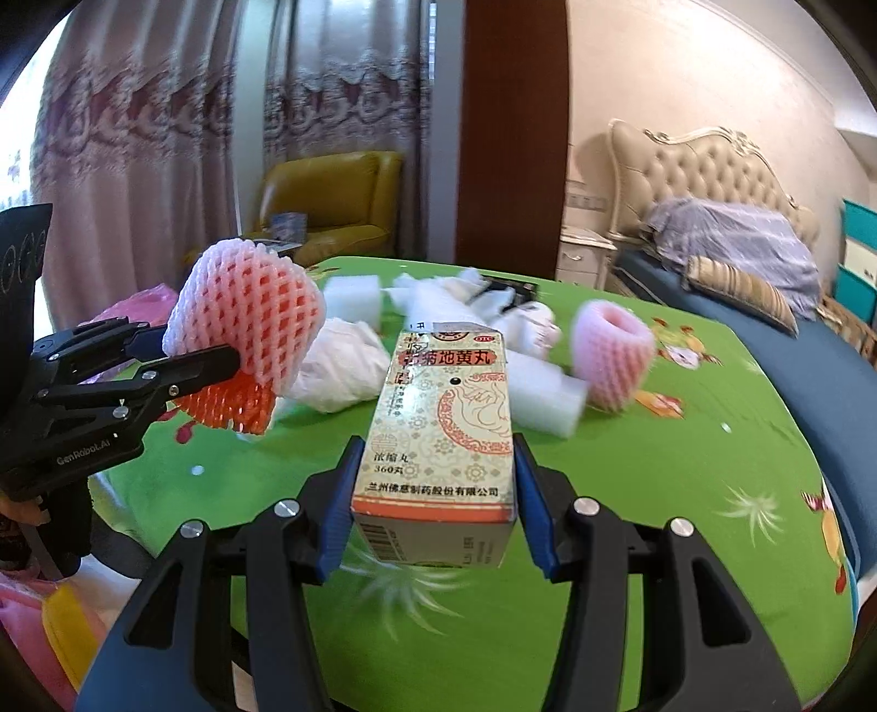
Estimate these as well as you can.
**Question:** Wider than 3 cm? I mean the tan printed carton. Yes or no?
**Answer:** yes

**Question:** Which of the white foam roll at (x=546, y=401) and the tan printed carton is at the front, depth-wise? Tell me briefly.
**Answer:** The tan printed carton.

